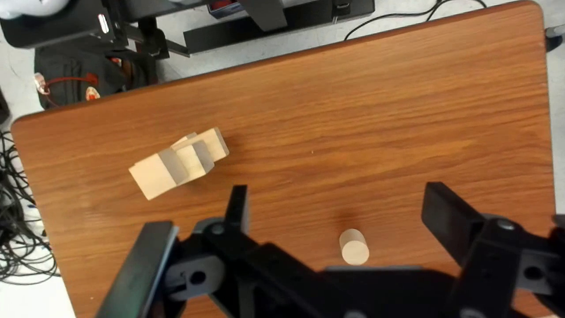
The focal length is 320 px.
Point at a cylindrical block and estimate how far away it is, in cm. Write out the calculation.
Position in the image: (352, 240)
Endpoints: (341, 251), (366, 243)
Size in the image = √((366 - 341)² + (251 - 243)²) = 26 px
Physical size ≈ 2.8 cm
Depth = focal length × physical size / size in the image = 320 × 2.8 / 26 = 34.5 cm
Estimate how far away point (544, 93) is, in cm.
32.8
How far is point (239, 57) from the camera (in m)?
1.095
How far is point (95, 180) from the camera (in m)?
0.398
